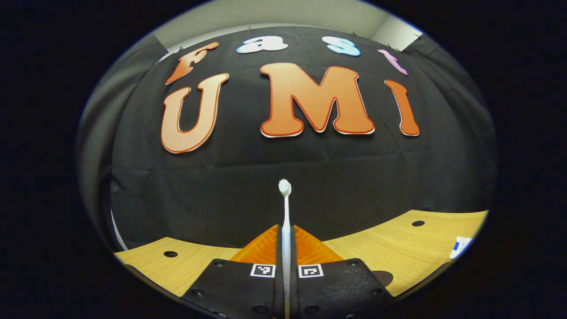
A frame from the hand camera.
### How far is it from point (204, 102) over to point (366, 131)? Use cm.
55.7 cm

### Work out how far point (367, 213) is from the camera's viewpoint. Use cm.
41.0 cm

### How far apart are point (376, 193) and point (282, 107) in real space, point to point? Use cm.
45.9 cm

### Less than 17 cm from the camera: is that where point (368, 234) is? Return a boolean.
false

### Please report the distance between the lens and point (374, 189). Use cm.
41.7 cm

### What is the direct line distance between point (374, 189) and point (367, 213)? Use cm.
10.2 cm

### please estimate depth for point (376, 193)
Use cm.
41.6 cm

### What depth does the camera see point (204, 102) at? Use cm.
38.3 cm

